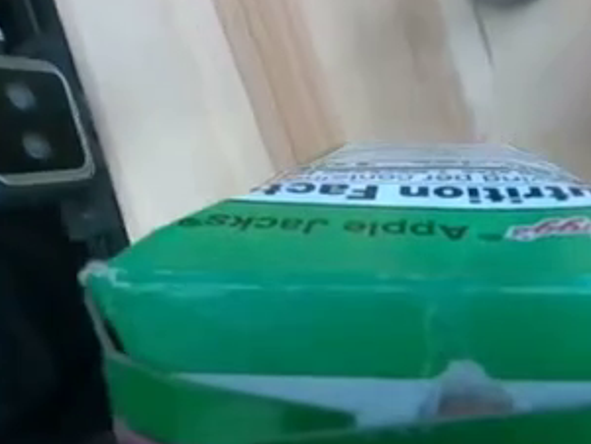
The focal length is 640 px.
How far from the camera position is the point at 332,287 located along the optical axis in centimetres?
4.8

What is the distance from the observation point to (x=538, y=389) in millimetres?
46

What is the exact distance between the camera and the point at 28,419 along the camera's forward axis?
0.305 meters

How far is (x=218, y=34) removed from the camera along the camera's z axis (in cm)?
23.3

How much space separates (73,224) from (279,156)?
94 millimetres

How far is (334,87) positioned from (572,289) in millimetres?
180

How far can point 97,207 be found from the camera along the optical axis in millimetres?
260

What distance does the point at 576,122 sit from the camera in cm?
18.7

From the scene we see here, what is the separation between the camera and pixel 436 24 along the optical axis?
0.661 ft

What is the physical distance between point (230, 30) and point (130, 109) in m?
0.051

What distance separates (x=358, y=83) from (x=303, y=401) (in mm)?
176

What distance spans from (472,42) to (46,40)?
16.4cm

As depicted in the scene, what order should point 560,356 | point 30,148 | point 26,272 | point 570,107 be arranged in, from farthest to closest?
point 26,272 → point 30,148 → point 570,107 → point 560,356

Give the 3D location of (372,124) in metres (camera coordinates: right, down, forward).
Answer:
(0.026, -0.033, 0.214)

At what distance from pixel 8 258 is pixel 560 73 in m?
0.233

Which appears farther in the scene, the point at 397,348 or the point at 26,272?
the point at 26,272

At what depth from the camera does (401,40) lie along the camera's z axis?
20.7cm

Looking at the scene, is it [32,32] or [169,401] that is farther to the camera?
[32,32]

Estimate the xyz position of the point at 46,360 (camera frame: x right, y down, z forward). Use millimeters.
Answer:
(-107, 60, 289)

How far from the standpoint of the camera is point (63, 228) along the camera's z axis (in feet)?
0.884

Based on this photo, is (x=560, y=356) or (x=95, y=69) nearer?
(x=560, y=356)

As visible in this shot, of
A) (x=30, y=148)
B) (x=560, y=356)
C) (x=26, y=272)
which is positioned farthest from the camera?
(x=26, y=272)

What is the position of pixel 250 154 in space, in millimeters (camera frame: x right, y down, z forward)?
(-15, -24, 233)
